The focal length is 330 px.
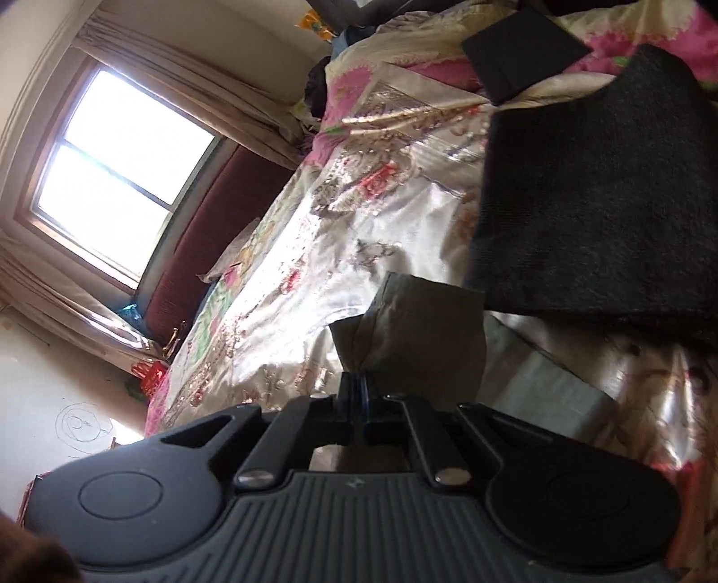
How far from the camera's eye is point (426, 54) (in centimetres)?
47.6

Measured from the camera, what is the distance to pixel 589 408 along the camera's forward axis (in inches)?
6.07

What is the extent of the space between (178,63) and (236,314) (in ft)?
6.210

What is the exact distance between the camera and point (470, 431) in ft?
0.245

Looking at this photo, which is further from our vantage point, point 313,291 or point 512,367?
point 313,291

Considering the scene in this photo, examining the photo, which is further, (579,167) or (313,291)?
(313,291)

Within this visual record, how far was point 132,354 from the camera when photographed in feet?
6.861

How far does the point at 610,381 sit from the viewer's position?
0.152 m

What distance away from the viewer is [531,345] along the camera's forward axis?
20.9 centimetres

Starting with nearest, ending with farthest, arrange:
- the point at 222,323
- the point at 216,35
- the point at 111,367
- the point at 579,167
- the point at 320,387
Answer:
the point at 579,167
the point at 320,387
the point at 222,323
the point at 216,35
the point at 111,367

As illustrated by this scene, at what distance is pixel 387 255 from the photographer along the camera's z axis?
0.426 m

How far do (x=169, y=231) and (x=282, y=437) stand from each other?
2.484 metres

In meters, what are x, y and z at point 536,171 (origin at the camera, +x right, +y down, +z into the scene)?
(0.138, -0.101, 0.214)

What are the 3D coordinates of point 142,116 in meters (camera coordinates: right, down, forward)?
(-1.535, -1.351, 1.774)

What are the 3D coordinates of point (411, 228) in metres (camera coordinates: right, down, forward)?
(0.070, -0.093, 0.405)

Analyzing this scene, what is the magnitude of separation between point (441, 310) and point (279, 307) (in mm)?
530

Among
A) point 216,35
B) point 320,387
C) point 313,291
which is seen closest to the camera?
point 320,387

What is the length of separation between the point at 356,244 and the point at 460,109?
261 mm

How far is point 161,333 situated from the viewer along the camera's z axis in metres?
2.197

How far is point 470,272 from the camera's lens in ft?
0.762

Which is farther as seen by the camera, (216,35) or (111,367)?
(111,367)

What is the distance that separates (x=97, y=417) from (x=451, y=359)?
2722 mm

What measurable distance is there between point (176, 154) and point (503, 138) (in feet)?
7.965
